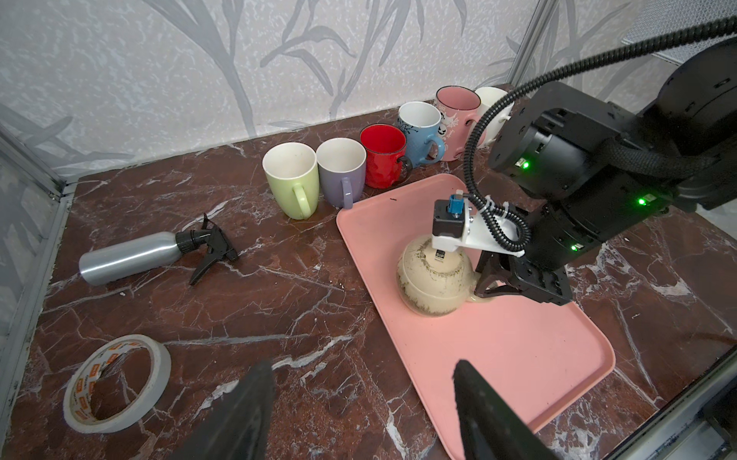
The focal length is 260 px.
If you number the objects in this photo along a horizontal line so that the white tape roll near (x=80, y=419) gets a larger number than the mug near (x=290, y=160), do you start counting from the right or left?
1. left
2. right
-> 2
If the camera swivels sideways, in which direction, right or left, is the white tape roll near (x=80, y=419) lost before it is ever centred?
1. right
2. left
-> 1
